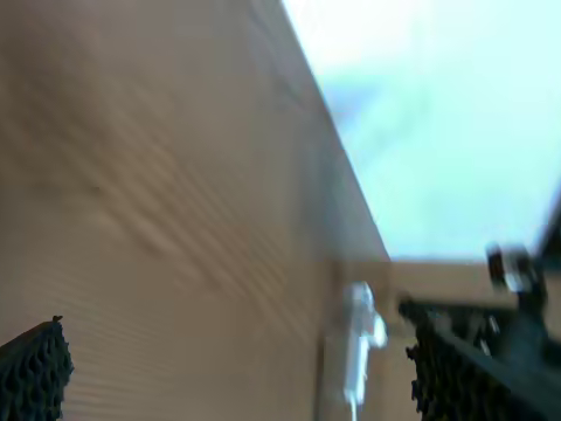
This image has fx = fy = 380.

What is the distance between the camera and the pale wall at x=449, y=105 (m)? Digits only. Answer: 0.579
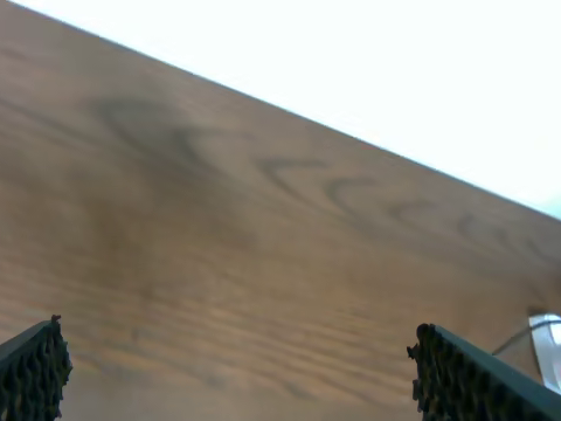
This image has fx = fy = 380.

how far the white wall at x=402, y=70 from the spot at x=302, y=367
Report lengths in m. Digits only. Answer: 0.354
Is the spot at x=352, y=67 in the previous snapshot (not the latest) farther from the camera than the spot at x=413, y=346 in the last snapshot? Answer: yes
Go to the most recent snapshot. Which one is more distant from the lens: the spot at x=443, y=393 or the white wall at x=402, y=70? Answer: white wall at x=402, y=70
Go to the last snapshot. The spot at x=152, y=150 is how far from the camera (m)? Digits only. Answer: 0.398
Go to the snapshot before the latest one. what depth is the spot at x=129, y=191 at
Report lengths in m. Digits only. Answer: 0.229
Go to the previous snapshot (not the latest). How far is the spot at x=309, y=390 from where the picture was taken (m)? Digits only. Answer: 0.524
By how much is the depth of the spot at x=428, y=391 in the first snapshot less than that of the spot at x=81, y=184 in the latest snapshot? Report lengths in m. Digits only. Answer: 0.245
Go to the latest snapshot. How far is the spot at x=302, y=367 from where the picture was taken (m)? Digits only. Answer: 0.386
